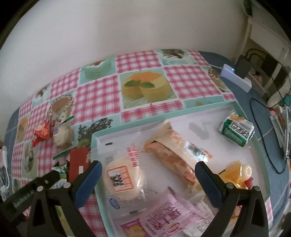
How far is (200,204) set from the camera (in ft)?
0.36

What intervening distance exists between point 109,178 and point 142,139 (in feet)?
0.28

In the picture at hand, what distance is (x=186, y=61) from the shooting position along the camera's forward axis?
28.1cm

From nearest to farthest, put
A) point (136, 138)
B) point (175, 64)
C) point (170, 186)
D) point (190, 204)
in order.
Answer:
point (190, 204) → point (170, 186) → point (136, 138) → point (175, 64)

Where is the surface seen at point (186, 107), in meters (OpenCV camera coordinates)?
(0.077, -0.042, 0.209)

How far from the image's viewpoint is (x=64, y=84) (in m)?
0.26

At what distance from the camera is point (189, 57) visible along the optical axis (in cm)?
28.8

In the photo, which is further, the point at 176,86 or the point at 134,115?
the point at 176,86

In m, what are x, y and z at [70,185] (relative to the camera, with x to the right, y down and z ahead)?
(-0.057, 0.042, 0.061)

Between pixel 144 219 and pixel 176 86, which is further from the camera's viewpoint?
pixel 176 86

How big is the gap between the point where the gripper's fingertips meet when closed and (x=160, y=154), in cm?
1.8

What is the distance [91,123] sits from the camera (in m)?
0.20

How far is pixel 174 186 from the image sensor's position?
146 millimetres

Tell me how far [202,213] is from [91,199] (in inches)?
6.58

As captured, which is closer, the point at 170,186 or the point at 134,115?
the point at 170,186

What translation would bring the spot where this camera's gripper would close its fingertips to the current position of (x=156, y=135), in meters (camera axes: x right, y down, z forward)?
(0.011, -0.027, 0.023)

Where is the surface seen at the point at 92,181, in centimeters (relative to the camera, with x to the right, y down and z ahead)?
(-4.7, 4.6, 8.1)

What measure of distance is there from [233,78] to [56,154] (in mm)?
512

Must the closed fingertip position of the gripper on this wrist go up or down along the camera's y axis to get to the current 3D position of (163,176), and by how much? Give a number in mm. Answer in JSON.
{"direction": "down", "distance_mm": 34}

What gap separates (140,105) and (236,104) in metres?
0.21

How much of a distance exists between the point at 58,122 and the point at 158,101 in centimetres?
24.6

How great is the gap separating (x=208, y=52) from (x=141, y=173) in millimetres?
503

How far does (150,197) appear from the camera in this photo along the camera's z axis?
123 millimetres

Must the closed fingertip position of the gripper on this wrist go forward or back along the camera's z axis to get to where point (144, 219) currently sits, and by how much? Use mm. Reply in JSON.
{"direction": "back", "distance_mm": 36}

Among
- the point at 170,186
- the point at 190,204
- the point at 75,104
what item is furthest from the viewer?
the point at 75,104

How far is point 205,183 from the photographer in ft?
0.26

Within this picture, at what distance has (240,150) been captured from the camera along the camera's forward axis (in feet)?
0.52
